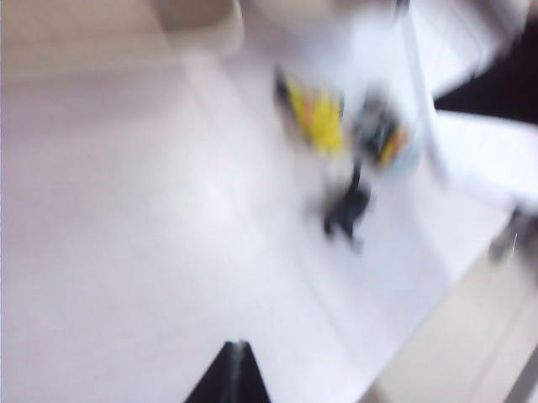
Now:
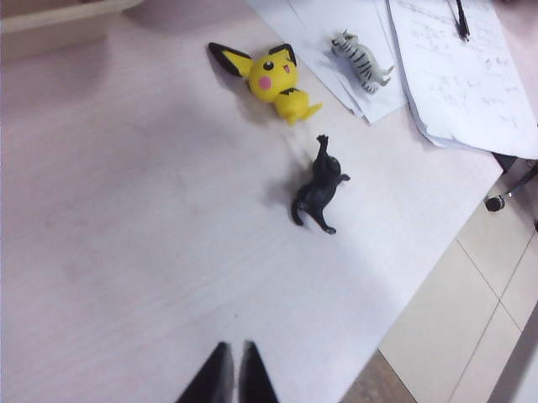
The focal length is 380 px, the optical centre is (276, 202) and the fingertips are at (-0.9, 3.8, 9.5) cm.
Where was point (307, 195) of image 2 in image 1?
[340, 209]
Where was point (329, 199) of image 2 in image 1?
[360, 216]
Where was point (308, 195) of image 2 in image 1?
[342, 209]
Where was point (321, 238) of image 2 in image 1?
[349, 251]
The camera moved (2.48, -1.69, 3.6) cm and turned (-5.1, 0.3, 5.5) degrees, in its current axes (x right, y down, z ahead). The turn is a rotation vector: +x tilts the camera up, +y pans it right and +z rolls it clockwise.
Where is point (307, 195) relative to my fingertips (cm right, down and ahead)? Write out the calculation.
Match in image 1: (340, 209)
Lens distortion: small
Without the rotation = (340, 209) rotated by (5.1, -0.3, -5.5) degrees = (337, 169)
Disparity in x = 337 - 307 = 30 px
Pixels from centre = 337 - 276 = 61 px
Depth = (focal length × move right - pixels from centre × move ahead) / disparity = (380 × 2.48 - 61 × 3.6) / 30 = (942.4 - 219.6) / 30 = 722.8 / 30 = 24.1 cm
Right of the camera = (x - centre x) × depth / focal length = (307 - 276) × 24.1 / 380 = 2.0 cm
Down from the camera = (y - centre y) × depth / focal length = (195 - 202) × 24.1 / 380 = -0.4 cm
Offset = (right, down, depth) - fingertips = (2.0, -0.4, 24.1) - (-0.9, 3.8, 9.5) = (2.9, -4.2, 14.6) cm
Is that point where the fingertips would close? no
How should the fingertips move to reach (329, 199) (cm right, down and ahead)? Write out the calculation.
Match in image 1: (360, 216)
Lens distortion: small
Without the rotation = (360, 216) rotated by (5.1, -0.3, -5.5) degrees = (357, 174)
Disparity in x = 357 - 329 = 28 px
Pixels from centre = 357 - 276 = 81 px
Depth = (focal length × move right - pixels from centre × move ahead) / disparity = (380 × 2.48 - 81 × 3.6) / 28 = (942.4 - 291.6) / 28 = 650.8 / 28 = 23.2 cm
Right of the camera = (x - centre x) × depth / focal length = (329 - 276) × 23.2 / 380 = 3.2 cm
Down from the camera = (y - centre y) × depth / focal length = (199 - 202) × 23.2 / 380 = -0.2 cm
Offset = (right, down, depth) - fingertips = (3.2, -0.2, 23.2) - (-0.9, 3.8, 9.5) = (4.1, -4.0, 13.7) cm
Is that point where the fingertips would close? no
